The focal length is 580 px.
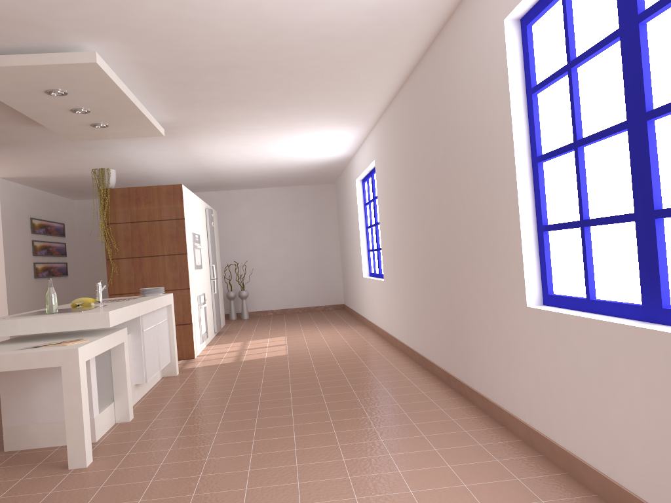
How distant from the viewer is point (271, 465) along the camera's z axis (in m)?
2.94

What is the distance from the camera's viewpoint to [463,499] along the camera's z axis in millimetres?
2372

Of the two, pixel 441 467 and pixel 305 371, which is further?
pixel 305 371

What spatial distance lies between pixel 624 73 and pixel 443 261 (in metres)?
2.32

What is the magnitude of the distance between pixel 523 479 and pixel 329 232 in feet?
30.0

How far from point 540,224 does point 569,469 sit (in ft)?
3.70

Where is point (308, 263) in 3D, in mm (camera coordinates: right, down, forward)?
(-537, 239, 11477)

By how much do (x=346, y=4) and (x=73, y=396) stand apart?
2.69 m

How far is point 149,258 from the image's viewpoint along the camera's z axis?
659 centimetres

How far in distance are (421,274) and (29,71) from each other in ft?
10.7

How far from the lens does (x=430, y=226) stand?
4.57m

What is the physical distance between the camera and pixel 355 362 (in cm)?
561

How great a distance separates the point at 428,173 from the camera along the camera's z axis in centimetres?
451

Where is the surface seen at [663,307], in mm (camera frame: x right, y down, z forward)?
(1120, 191, 1985)

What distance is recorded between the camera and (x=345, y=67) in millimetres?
4519

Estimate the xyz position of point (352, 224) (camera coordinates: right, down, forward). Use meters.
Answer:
(0.28, -0.43, 9.27)

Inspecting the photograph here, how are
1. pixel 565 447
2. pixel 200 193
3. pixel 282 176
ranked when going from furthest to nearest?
pixel 200 193 > pixel 282 176 > pixel 565 447

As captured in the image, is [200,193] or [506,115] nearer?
[506,115]

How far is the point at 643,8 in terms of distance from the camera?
1998 millimetres

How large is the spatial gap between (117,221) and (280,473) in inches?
180

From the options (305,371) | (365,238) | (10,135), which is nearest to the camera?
(305,371)

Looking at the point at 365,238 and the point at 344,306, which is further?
the point at 344,306

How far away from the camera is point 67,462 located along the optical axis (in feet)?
10.6
